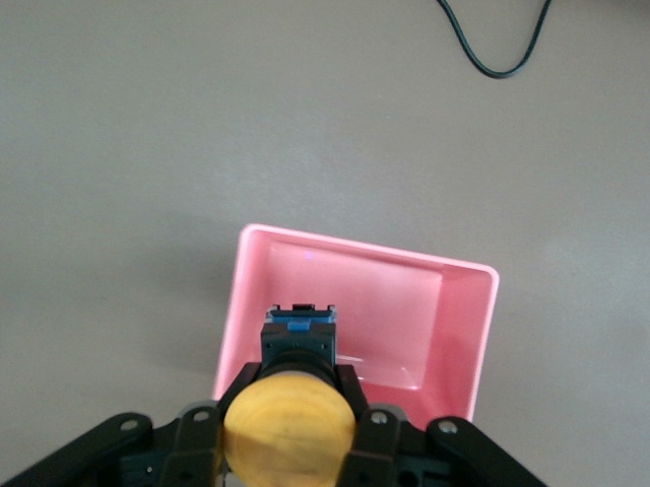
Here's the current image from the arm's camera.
### need distance the orange-yellow mushroom-capped push-button at (x=289, y=424) to the small pink-red rectangular plastic bin at (x=462, y=336)
A) 16.5 cm
B) 4.4 cm
C) 6.9 cm
D) 10.6 cm
A

### Any idea how far pixel (x=127, y=364) is from pixel (x=555, y=244)?
A) 20.2 cm
B) 32.4 cm
C) 52.2 cm
D) 12.5 cm
B

### What's the range from the camera to pixel (x=457, y=155)?
A) 286.2 cm
B) 61.6 cm
C) 132.8 cm
D) 28.6 cm
D

### Where along the depth axis is the orange-yellow mushroom-capped push-button at (x=289, y=424), counting from the camera?
A) 18.1 cm
B) 10.6 cm
C) 30.9 cm
B

### The small pink-red rectangular plastic bin at (x=462, y=336) and pixel (x=467, y=62): how much farther off is the second one?
A) 8.6 cm
B) 4.3 cm
B

### Please tell me the depth of pixel (x=554, y=359) as seen from the camera.
A) 45.0 cm
B) 69.6 cm
C) 29.1 cm
C

